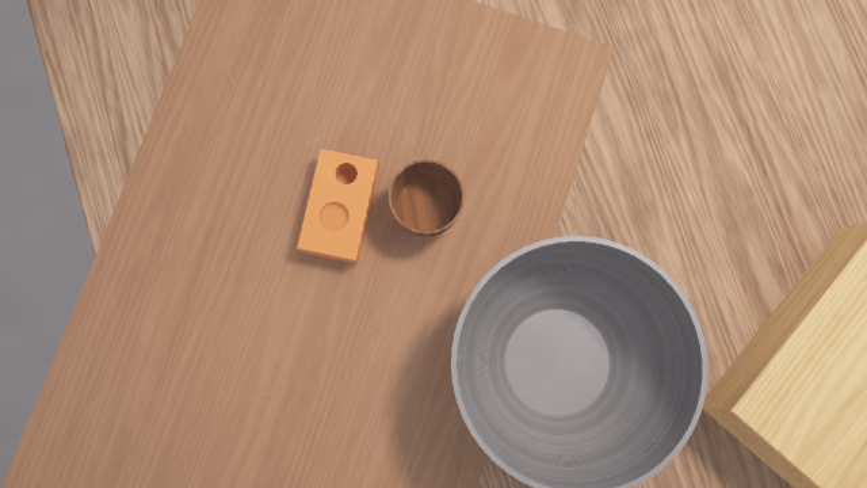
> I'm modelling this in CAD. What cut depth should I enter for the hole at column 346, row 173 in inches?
0.6
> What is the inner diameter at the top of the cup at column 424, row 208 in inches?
1.7
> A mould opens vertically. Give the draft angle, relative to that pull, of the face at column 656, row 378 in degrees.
35
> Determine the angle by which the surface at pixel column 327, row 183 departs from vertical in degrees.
90
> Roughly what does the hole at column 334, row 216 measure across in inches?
0.8
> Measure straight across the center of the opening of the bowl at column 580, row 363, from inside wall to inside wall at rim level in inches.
5.4
